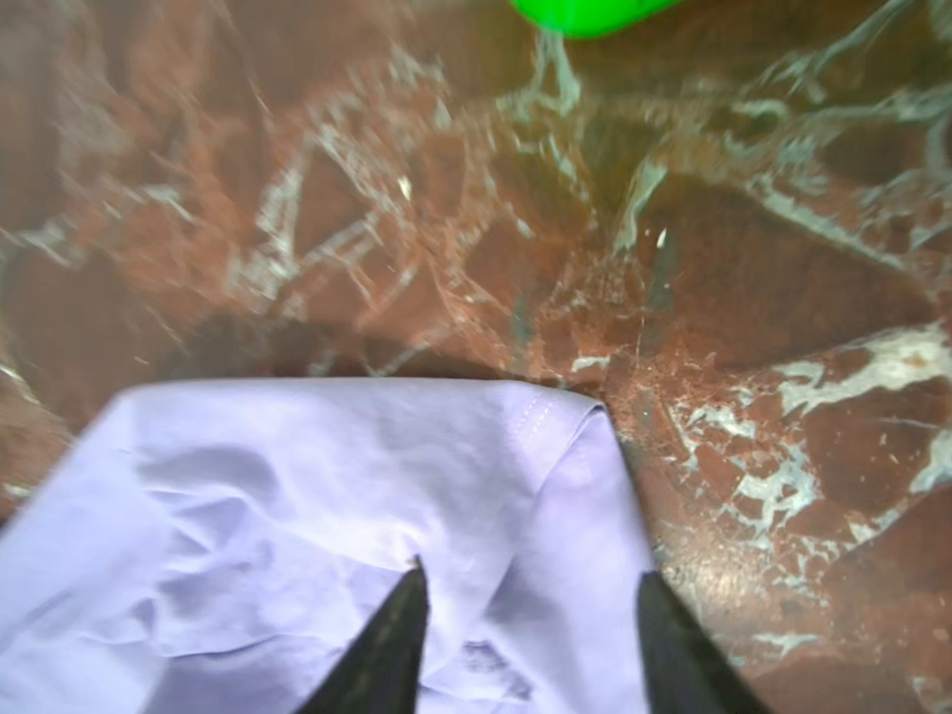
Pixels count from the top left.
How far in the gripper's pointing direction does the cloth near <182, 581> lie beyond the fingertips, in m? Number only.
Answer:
0.064
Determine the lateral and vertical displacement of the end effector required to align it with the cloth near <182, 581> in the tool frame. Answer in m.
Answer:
left by 0.159 / down by 0.084
